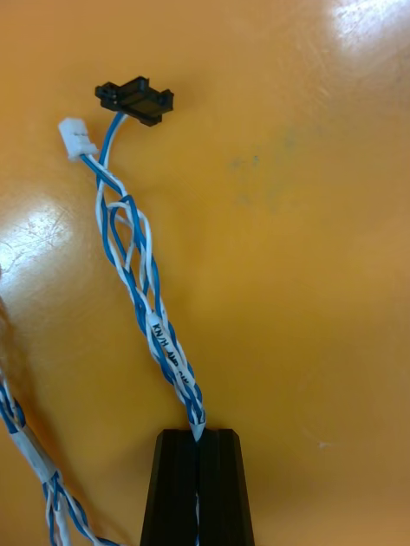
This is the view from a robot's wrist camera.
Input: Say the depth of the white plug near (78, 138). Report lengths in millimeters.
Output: 75 mm
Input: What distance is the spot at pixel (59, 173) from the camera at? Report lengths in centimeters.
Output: 8.1 cm
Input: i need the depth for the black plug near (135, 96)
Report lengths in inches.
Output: 2.6 in
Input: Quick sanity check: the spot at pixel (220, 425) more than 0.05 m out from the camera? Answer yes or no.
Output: Yes
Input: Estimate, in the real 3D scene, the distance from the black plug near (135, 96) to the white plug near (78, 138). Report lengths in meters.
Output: 0.018 m
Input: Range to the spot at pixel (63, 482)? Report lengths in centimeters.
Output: 10.4 cm
